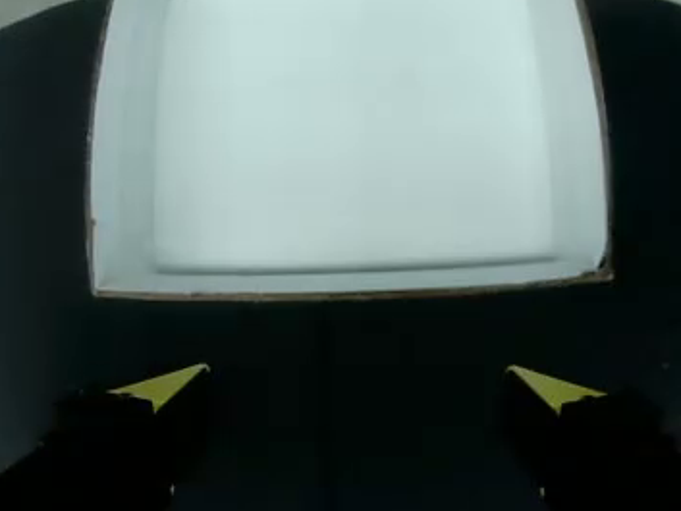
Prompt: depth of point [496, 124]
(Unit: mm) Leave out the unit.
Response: 332

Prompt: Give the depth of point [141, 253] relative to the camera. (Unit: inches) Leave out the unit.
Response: 13.1

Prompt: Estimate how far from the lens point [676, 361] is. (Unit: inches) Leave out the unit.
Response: 13.4

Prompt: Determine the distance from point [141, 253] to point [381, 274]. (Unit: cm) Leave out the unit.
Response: 20.9

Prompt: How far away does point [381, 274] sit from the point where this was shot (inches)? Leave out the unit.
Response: 12.6

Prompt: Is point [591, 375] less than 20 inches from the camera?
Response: Yes

